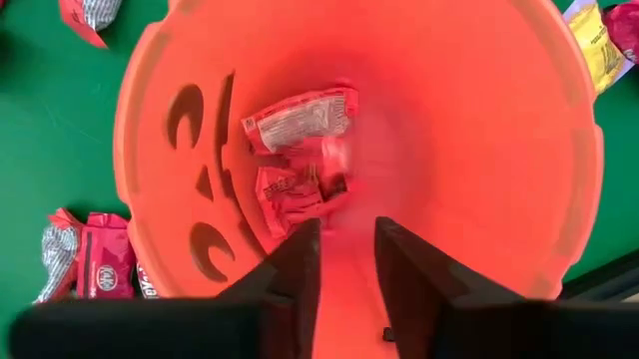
How far does the hand have to reach forward to get level with the yellow packet @ (602, 54)? Measure in mm. No need to be exact.
150

What lateral correction lines the TCP up with the yellow packet @ (602, 54)? Measure in mm. No need to be exact. Use signs: + is right.
193

Please report the left/right offset of the red packet @ (107, 257) from the gripper. Measure in mm. No need to be exact. Count right as positive.
-160

Quick check: fingertips to the red packet @ (107, 257), along the approach axis, how far? Measure in mm. No need to be exact.
97

Based on the hand-eye camera, up or down to aim at the yellow packet @ (602, 54)?
up

